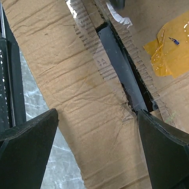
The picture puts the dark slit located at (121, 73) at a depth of 142mm.
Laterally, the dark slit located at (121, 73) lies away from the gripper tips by 22mm to the right.
